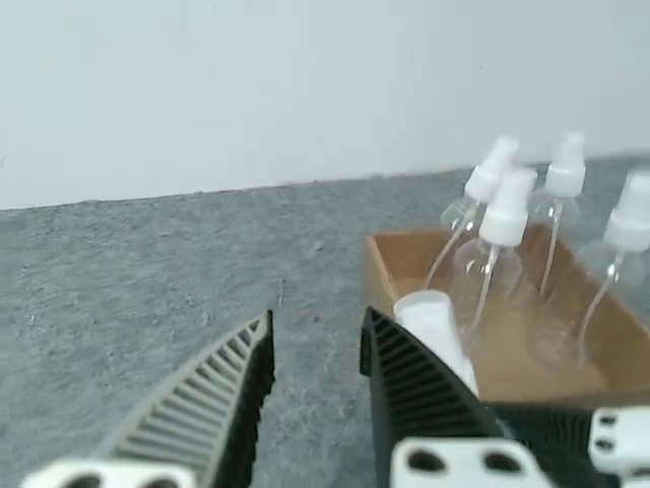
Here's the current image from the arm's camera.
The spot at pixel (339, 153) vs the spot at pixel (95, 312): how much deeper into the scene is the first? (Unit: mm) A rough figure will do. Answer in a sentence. Behind the spot at pixel (95, 312), at a greater camera distance, sits the spot at pixel (339, 153), by 155mm.
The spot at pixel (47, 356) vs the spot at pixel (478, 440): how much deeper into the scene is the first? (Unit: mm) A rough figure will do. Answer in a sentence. Behind the spot at pixel (478, 440), at a greater camera distance, sits the spot at pixel (47, 356), by 246mm.
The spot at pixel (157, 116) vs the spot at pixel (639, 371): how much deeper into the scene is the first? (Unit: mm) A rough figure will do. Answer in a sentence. Behind the spot at pixel (639, 371), at a greater camera distance, sits the spot at pixel (157, 116), by 143mm.
